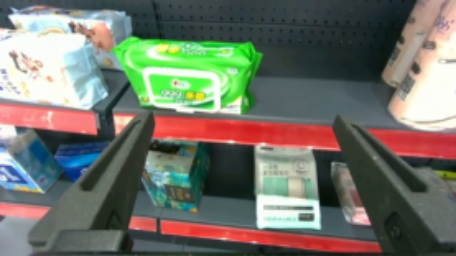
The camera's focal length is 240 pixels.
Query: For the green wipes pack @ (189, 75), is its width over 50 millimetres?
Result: yep
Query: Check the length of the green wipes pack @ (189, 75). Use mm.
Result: 186
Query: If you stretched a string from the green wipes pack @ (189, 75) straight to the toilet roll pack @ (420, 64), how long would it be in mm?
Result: 323
